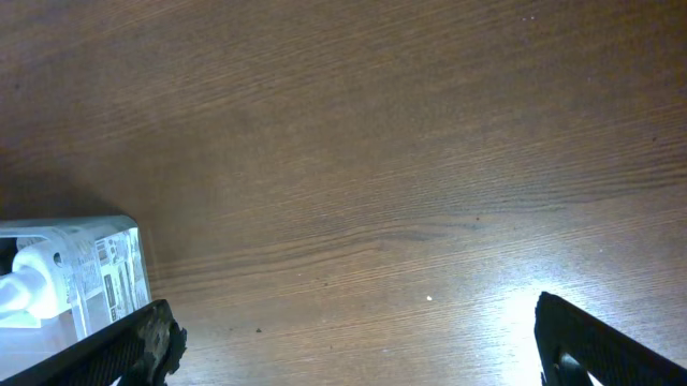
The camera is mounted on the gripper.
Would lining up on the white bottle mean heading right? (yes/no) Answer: no
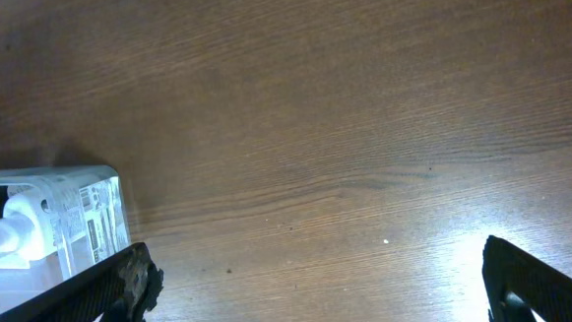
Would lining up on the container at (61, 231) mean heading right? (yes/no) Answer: no
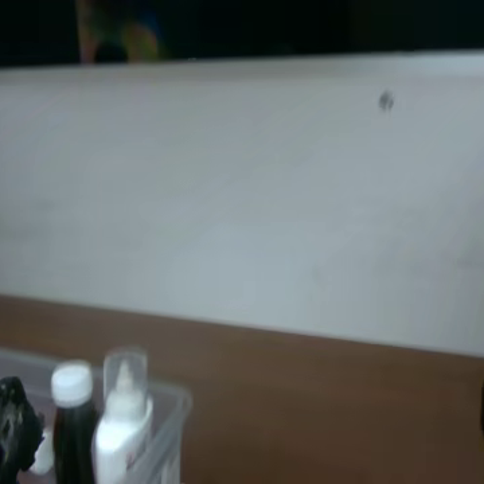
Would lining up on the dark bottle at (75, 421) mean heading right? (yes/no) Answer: no
